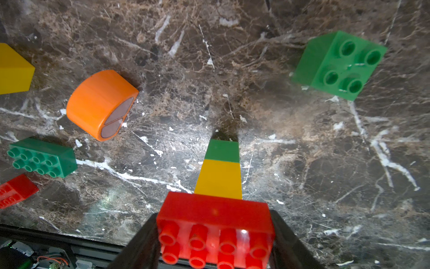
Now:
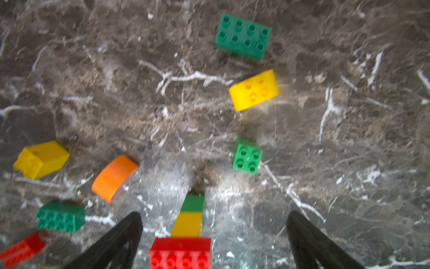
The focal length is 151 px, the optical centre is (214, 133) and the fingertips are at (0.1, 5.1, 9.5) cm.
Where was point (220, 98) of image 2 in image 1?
out of view
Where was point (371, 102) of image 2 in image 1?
out of view
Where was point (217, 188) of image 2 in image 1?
[259, 131]
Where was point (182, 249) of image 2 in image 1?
[218, 218]
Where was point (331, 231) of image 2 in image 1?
[420, 203]
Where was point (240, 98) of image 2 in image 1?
out of view
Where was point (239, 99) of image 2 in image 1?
out of view
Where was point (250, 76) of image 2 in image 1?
out of view
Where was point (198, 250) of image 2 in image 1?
[249, 224]
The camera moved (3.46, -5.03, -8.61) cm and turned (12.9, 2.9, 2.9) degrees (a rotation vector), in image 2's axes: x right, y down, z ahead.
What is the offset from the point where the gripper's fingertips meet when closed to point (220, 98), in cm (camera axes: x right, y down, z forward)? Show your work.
Same point in image 1: out of view, so can't triangulate
Depth ≈ 21.8 cm
Right of the camera ≈ 0.8 cm
Down from the camera ≈ -4.7 cm
From the fingertips = (right, down, depth) - fingertips = (0.8, -4.7, 21.8) - (0.1, 5.1, 9.5) = (0.7, -9.8, 12.3) cm
Would the fingertips close on that exact spot? no
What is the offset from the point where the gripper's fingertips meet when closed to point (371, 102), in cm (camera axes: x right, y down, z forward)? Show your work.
Same point in image 1: out of view, so can't triangulate
Depth ≈ 20.8 cm
Right of the camera ≈ 21.8 cm
Down from the camera ≈ -4.0 cm
From the fingertips = (right, down, depth) - fingertips = (21.8, -4.0, 20.8) - (0.1, 5.1, 9.5) = (21.7, -9.1, 11.3) cm
Would the fingertips close on that exact spot? no
